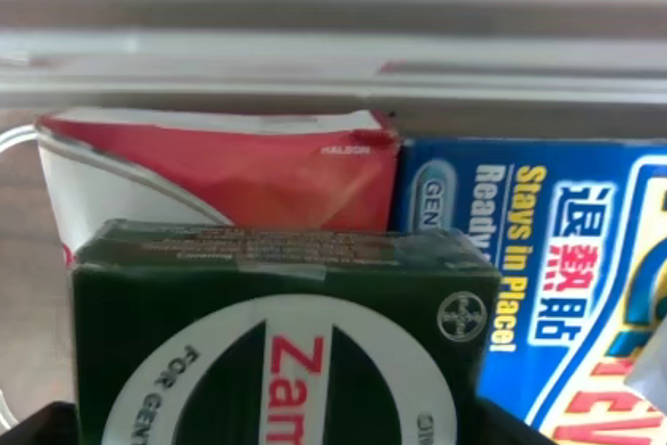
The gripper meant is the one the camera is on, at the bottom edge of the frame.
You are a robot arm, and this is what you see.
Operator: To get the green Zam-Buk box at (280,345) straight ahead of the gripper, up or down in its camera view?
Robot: up
